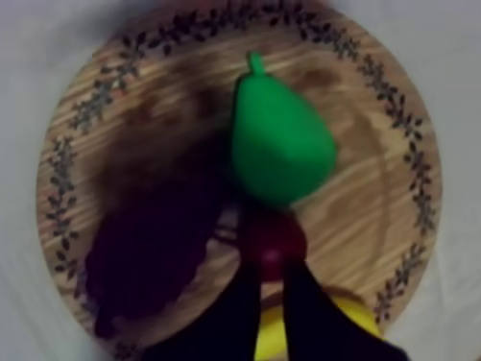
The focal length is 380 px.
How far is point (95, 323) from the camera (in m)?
0.230
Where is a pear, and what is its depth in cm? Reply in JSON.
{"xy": [284, 148], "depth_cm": 21.1}
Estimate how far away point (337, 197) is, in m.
0.274
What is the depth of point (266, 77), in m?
0.221
